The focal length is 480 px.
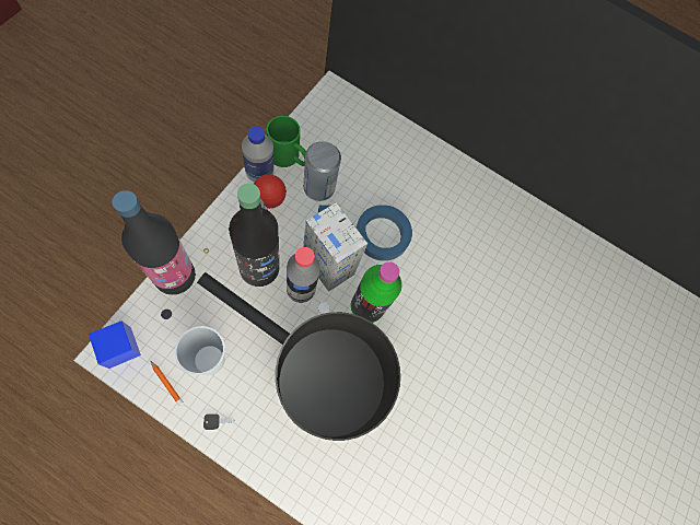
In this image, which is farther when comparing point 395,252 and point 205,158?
point 205,158

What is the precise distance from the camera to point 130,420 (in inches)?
57.92

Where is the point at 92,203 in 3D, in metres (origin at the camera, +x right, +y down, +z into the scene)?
(-0.903, -0.205, 1.691)

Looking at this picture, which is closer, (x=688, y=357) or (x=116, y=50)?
(x=688, y=357)

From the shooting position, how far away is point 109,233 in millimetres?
1662

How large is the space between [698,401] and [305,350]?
2.541 feet

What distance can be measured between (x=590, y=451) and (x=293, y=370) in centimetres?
56.3

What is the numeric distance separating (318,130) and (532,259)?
0.530 meters

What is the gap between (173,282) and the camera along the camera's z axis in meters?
0.827

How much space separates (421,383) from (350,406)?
0.139 metres

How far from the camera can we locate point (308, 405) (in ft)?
2.774

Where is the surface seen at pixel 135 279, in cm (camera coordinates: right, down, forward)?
(-72.2, 5.7, 161.9)

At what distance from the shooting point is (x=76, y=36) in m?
1.919

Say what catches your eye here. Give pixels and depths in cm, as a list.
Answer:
- bottle [255, 238]: 72.0 cm
- key [214, 421]: 81.7 cm
- cube [114, 345]: 79.0 cm

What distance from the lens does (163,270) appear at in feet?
2.511

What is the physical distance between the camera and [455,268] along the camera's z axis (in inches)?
38.42

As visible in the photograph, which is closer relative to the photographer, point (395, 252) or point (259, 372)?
point (259, 372)

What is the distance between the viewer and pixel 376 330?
31.65 inches
